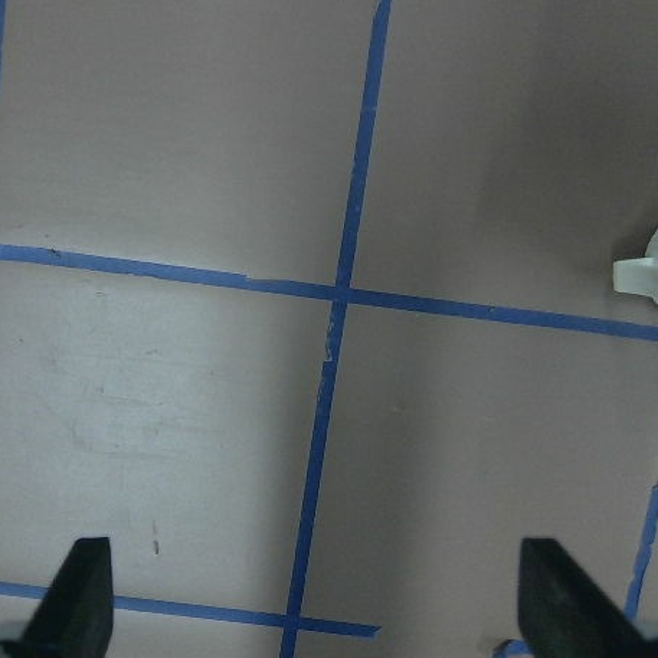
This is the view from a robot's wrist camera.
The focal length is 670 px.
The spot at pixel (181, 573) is zero centimetres above the tabletop.
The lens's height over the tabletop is forty-four centimetres.
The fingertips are twenty-nine centimetres off the tabletop.
